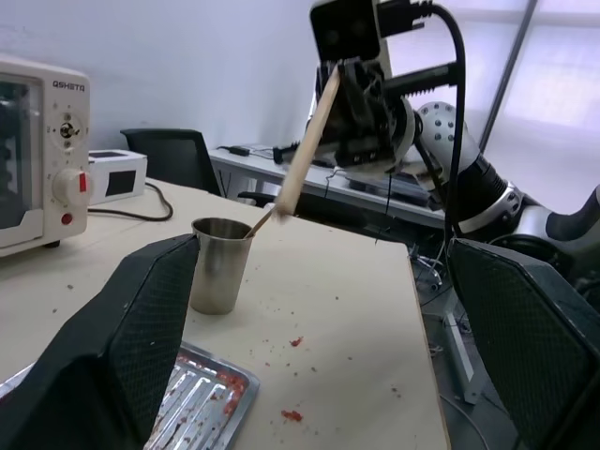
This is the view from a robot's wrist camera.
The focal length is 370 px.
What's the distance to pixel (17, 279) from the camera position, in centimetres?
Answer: Roughly 35.4 centimetres.
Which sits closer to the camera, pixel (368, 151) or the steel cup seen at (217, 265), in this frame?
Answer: Should be pixel (368, 151).
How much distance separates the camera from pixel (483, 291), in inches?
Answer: The depth is 3.4 inches.
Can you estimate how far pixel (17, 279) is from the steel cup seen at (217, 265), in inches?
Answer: Roughly 7.7 inches.
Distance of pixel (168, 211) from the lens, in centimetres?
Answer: Close to 64.4 centimetres.
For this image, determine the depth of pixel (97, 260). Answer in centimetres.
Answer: Close to 42.5 centimetres.
